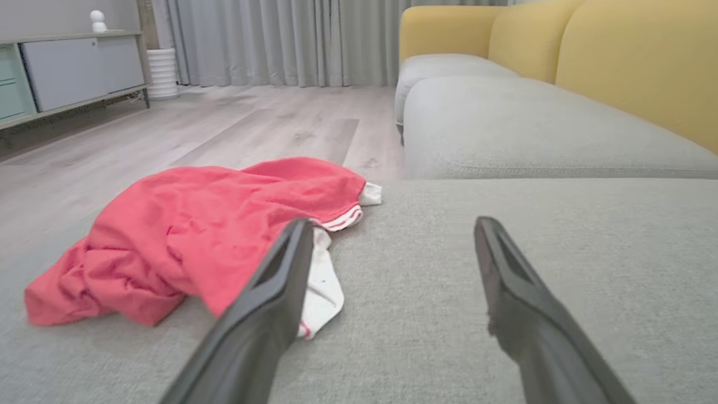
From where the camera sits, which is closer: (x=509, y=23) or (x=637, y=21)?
(x=637, y=21)

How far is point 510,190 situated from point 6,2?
281.0cm

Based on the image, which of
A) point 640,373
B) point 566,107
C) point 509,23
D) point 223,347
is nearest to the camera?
point 223,347

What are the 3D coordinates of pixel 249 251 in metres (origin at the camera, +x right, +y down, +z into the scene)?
(-0.069, 0.032, 0.265)

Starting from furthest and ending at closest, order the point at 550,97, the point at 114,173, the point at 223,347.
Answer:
1. the point at 114,173
2. the point at 550,97
3. the point at 223,347

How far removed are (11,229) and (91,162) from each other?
62.8cm

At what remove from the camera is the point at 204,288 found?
24.7cm

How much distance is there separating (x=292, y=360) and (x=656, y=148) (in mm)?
753

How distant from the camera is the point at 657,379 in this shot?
0.678 feet

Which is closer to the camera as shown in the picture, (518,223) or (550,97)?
(518,223)

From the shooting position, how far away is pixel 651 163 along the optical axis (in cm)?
64.8

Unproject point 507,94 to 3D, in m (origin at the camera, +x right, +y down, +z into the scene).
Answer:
(0.415, -0.301, 1.097)

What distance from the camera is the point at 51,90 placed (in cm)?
203.6

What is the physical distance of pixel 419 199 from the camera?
43.0cm

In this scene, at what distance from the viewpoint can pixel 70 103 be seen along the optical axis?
2.158m

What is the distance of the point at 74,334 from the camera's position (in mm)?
270

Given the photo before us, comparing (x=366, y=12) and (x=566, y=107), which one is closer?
(x=566, y=107)

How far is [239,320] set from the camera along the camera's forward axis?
0.242 ft

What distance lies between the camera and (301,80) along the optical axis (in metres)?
3.764

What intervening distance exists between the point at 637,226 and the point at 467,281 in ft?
0.614

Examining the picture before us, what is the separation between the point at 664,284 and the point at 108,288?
37.3cm

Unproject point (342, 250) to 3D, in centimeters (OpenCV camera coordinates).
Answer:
(-1.3, 3.9, 33.4)

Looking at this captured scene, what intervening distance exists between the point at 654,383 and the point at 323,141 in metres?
1.908
